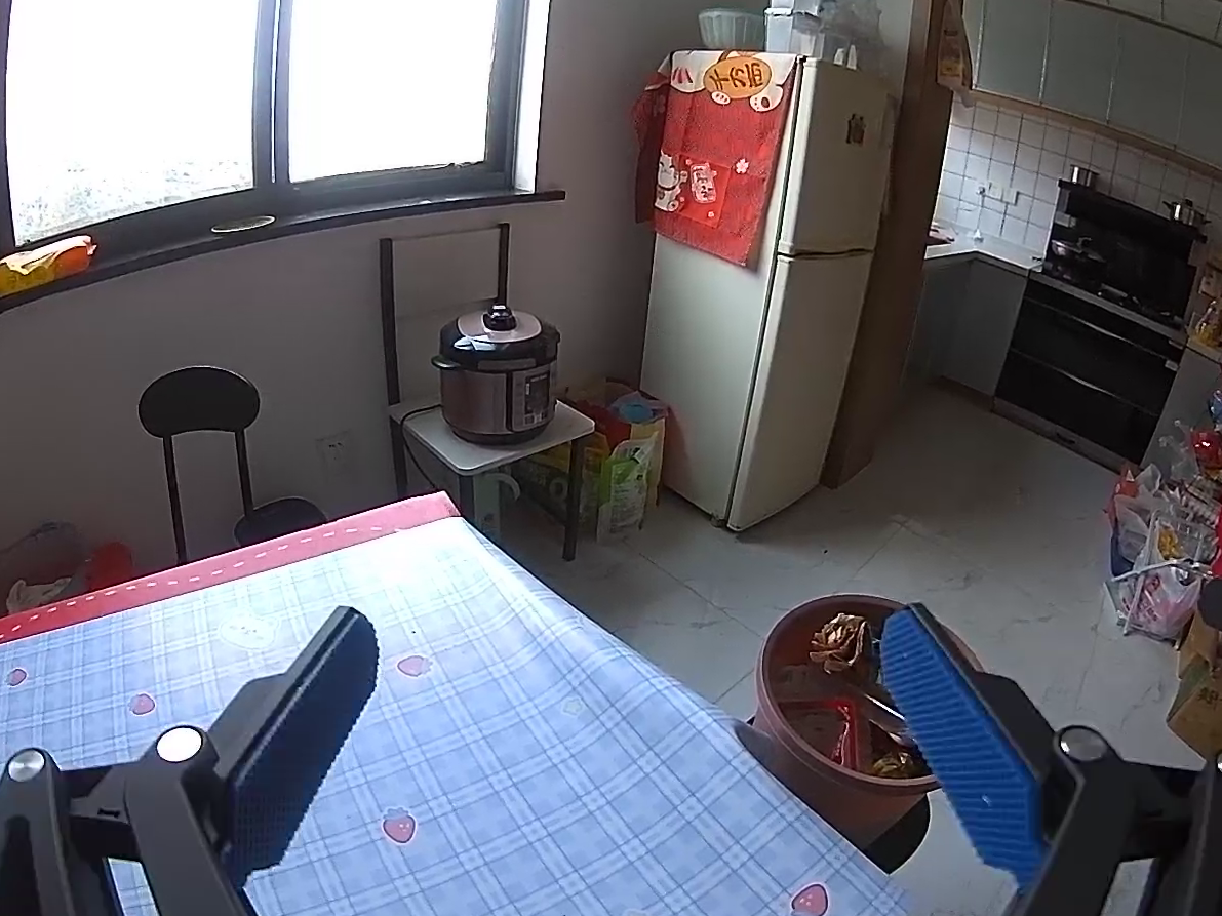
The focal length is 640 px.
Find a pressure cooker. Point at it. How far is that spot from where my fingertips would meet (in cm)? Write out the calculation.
Where the fingertips would meet: at (630, 603), depth ≈ 13.1 cm
Pressure cooker: at (497, 356), depth ≈ 131.0 cm
Forward = object depth − fingertip depth = 131.0 − 13.1 = 117.9 cm
Right of the fingertips ≈ -28.4 cm
Down from the fingertips ≈ -20.8 cm
Distance = √(forward² + right² + down²) = √(117.9² + (-28.4)² + (-20.8)²) = 123.0 cm
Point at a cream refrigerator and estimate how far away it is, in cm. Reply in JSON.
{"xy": [747, 352], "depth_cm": 168.1}
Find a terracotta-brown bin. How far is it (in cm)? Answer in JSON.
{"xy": [862, 805], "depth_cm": 49.0}
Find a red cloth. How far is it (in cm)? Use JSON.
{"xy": [708, 120], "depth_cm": 153.3}
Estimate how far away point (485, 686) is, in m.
0.504
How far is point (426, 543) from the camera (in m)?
0.661
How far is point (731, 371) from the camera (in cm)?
174.0
